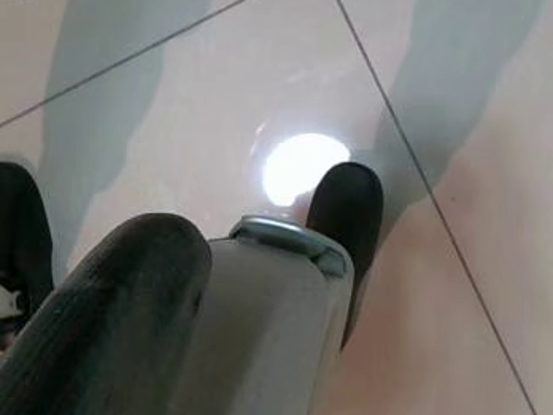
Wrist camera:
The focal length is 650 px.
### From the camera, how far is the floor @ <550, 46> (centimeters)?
Around 56.4 cm.

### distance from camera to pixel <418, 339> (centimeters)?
Around 60.4 cm.

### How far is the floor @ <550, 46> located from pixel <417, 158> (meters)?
Around 0.161 m.

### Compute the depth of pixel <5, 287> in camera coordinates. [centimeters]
Around 62.0 cm.

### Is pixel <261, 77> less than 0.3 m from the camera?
Nope.

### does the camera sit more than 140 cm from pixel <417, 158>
Nope.

